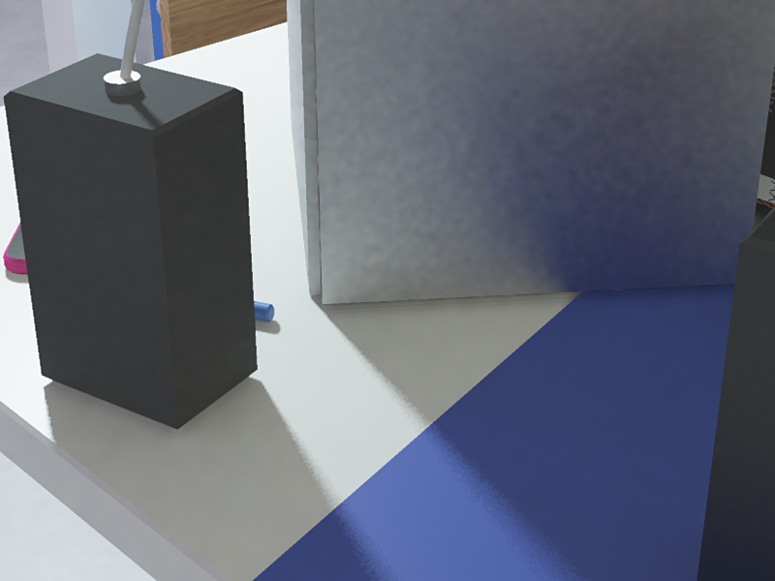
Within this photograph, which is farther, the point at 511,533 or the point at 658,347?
the point at 658,347

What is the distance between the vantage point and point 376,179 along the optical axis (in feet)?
2.15

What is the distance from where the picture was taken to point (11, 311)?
68.6 centimetres

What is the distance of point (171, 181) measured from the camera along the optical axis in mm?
552

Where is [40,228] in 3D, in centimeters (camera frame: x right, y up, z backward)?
(-13.7, 2.5, -59.2)

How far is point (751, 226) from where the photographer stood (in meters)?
0.69

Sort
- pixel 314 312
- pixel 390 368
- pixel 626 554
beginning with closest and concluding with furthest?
pixel 626 554 → pixel 390 368 → pixel 314 312

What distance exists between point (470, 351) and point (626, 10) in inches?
6.31

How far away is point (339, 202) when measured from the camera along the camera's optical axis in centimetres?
65.9

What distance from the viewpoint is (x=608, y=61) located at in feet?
2.10

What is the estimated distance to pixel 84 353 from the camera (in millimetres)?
610

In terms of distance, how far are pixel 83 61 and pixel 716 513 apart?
0.31 metres

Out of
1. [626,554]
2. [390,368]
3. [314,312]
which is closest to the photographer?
[626,554]

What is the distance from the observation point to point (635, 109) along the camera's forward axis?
2.137 ft

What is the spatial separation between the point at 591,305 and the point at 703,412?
0.10 metres

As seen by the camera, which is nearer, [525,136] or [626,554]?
[626,554]

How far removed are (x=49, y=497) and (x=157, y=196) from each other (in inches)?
51.57

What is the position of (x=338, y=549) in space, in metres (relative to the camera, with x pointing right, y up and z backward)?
(-0.018, -0.093, -0.535)

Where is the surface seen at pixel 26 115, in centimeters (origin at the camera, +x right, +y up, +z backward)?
(-13.7, 6.6, -56.8)

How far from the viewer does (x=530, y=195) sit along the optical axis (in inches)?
26.24

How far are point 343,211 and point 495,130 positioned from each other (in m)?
0.08

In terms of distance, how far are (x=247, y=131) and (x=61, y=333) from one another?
28.3 cm
